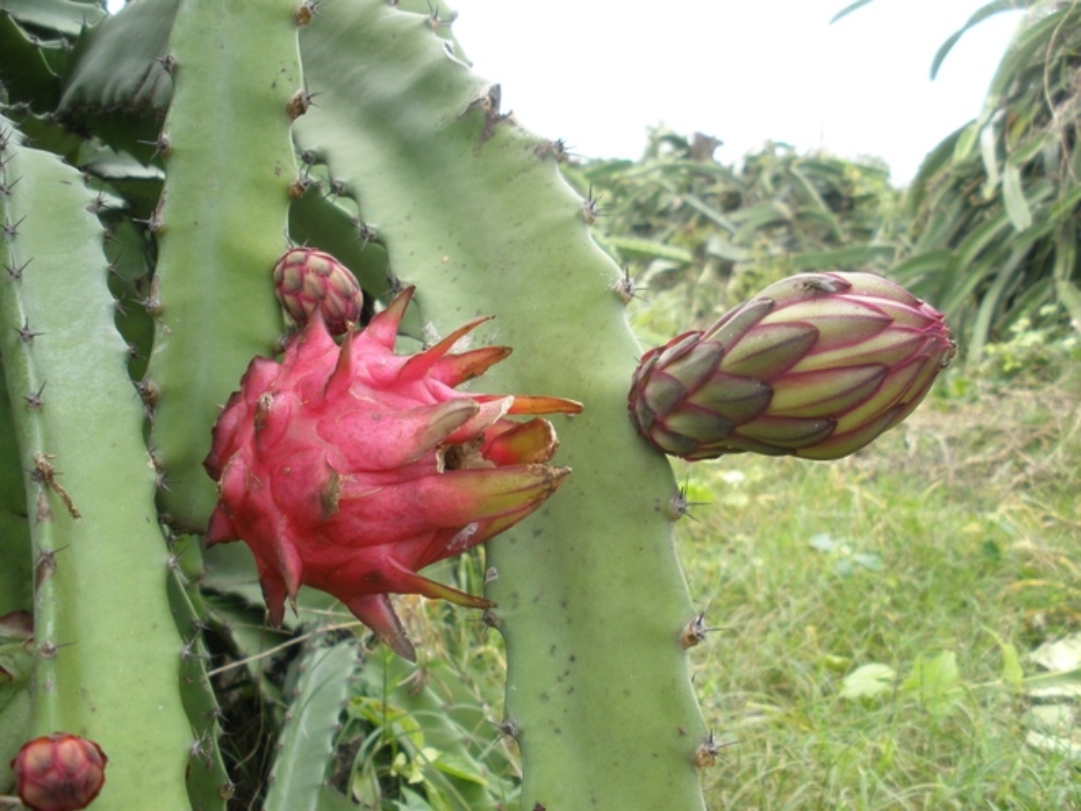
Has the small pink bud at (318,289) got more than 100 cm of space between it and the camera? No.
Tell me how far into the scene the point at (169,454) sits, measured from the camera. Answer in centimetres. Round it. Relative to the camera, the point at (169,454) sits at a depth of 56 cm.
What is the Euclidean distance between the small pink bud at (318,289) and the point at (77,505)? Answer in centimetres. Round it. Going straight from the small pink bud at (318,289) to the point at (77,505) covers 12 cm.
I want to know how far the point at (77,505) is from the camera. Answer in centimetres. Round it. From the lens, the point at (77,505) is about 53 cm away.
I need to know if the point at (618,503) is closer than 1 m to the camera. Yes.
